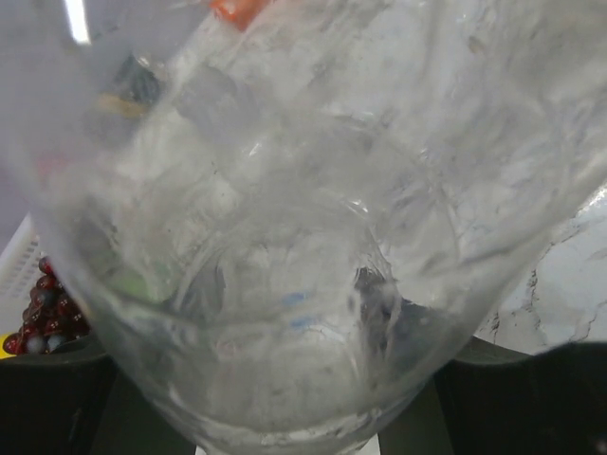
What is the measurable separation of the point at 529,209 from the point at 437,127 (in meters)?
0.10

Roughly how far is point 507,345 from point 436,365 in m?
0.24

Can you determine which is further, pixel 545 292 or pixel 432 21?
pixel 432 21

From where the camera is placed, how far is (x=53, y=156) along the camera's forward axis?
14.50 inches

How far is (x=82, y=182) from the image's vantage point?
353 millimetres

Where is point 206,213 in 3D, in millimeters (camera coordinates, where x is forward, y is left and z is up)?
(332, 89, 16)

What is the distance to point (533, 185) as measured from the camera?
0.906ft

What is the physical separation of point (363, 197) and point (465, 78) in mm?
134

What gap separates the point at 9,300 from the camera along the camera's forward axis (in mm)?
461

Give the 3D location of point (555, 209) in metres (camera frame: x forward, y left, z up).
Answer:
(0.267, -0.181, 0.016)

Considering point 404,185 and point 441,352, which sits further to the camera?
point 404,185

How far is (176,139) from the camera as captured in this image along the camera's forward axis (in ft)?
1.19

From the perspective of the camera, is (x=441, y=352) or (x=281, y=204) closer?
(x=441, y=352)

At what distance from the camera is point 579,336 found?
0.806 feet

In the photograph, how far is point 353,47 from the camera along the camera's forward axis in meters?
0.38

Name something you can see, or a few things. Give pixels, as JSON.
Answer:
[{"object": "bottle", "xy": [303, 227]}]

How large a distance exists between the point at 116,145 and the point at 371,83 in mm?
260

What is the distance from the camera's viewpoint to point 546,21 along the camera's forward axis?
0.29 metres
